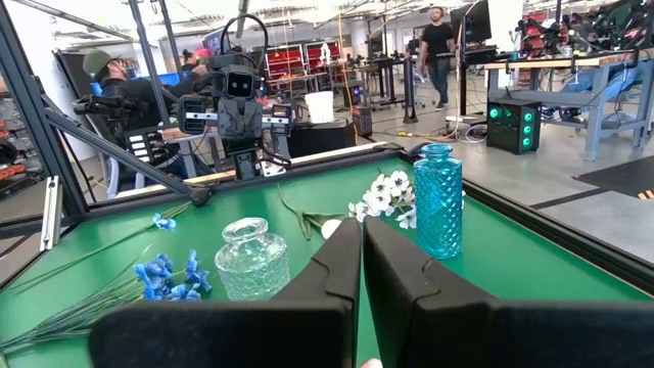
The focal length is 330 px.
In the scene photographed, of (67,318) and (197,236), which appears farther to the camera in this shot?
(197,236)

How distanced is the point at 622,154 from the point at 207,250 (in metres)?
3.580

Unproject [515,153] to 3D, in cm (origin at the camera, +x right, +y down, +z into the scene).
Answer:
(183.5, -28.4, 318.5)

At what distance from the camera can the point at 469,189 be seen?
55.4 centimetres

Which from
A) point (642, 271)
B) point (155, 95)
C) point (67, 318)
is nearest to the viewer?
point (642, 271)

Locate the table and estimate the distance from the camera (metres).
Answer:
(557, 61), 2.770 metres

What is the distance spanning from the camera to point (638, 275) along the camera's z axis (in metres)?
0.317

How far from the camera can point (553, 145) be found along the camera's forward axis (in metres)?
3.249

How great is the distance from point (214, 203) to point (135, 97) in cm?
171.9

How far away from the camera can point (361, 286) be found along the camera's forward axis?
0.368 meters

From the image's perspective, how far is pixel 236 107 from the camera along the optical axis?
545mm

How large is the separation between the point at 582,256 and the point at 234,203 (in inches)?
21.89

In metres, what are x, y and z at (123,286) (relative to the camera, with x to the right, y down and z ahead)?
(-0.266, 0.136, 0.432)

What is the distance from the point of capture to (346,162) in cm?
78.6

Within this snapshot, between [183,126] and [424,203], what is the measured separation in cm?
40.2

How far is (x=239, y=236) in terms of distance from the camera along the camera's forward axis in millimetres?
298

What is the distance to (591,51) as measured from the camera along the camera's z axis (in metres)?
2.782

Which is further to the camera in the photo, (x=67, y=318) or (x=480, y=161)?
(x=480, y=161)
